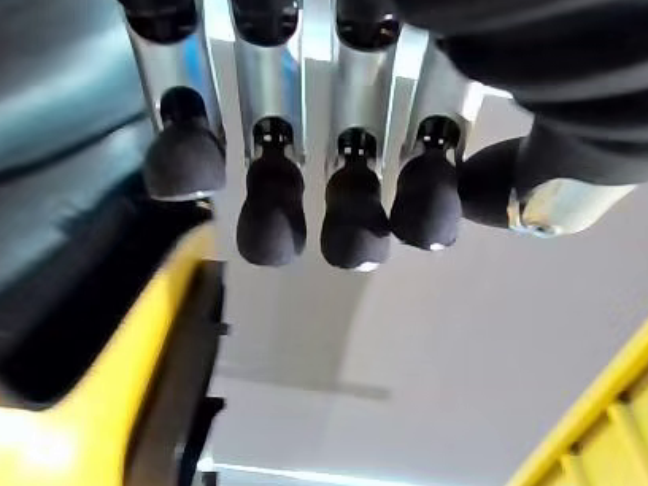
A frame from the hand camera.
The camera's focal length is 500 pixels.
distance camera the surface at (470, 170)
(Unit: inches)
around 4.5 inches

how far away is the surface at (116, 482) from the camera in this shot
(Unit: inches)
around 14.7 inches

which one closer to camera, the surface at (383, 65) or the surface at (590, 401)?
the surface at (383, 65)

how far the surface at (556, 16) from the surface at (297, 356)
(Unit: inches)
around 46.3 inches

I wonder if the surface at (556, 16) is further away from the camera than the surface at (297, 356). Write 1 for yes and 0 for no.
0

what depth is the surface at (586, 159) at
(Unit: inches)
around 3.3 inches

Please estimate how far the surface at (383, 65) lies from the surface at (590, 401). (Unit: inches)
around 37.2 inches

